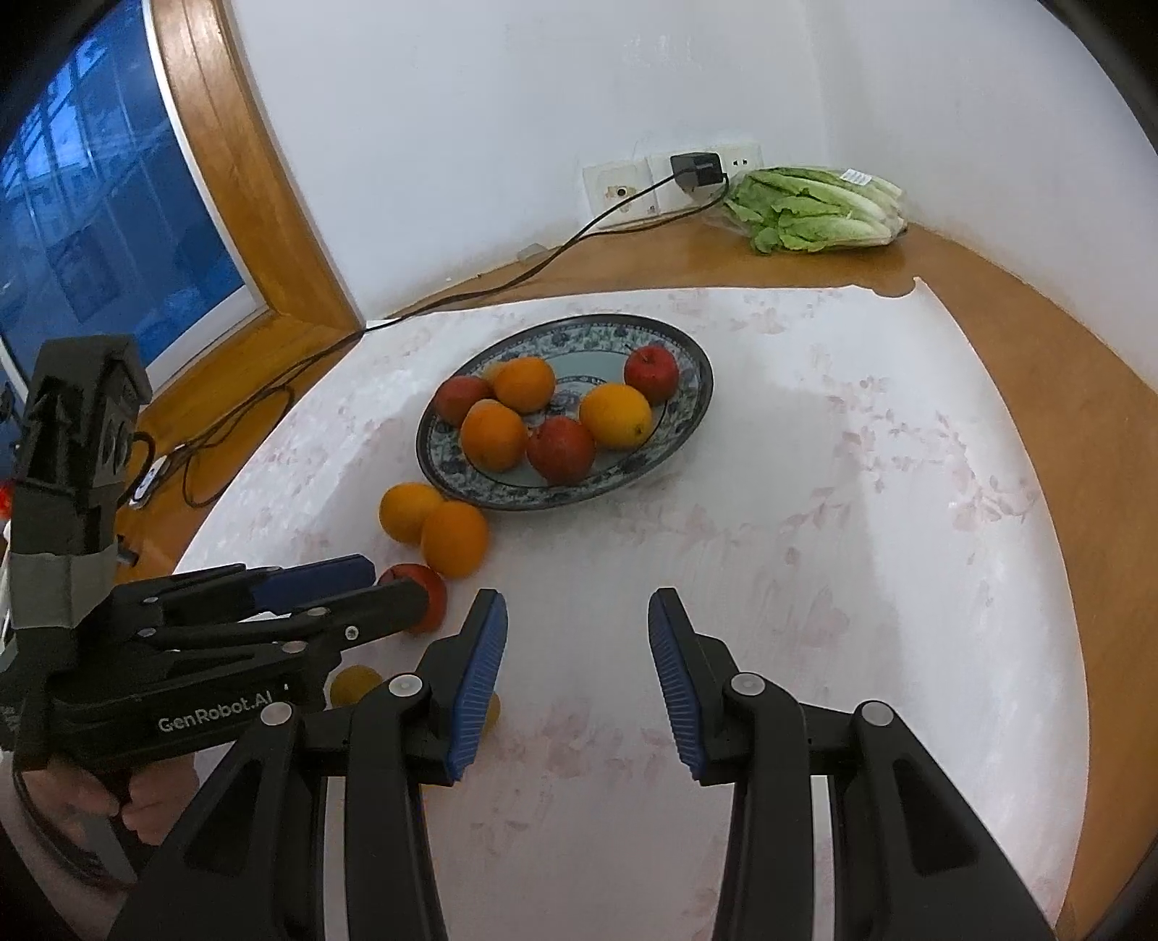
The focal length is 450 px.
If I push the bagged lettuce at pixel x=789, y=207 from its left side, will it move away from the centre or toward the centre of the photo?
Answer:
Away from the centre
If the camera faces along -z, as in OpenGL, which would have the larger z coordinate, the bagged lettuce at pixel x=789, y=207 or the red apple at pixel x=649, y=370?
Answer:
The red apple
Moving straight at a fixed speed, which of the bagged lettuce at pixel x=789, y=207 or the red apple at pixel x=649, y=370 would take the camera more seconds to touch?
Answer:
The bagged lettuce
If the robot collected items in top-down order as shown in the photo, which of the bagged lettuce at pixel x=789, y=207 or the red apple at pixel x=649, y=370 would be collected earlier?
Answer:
The bagged lettuce
